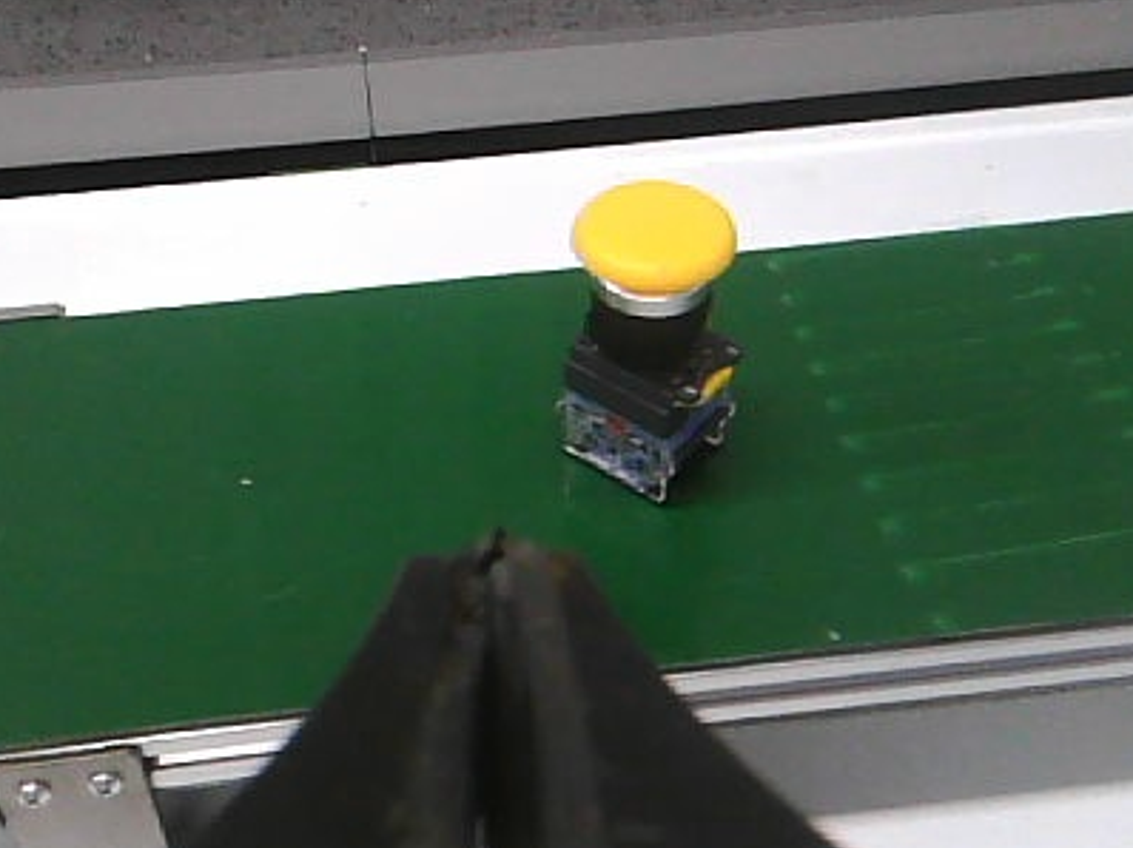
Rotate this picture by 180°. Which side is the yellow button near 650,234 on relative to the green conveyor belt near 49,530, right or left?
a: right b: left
b: left

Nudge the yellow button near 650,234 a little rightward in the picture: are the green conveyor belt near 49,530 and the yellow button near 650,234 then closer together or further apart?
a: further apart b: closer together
a: further apart

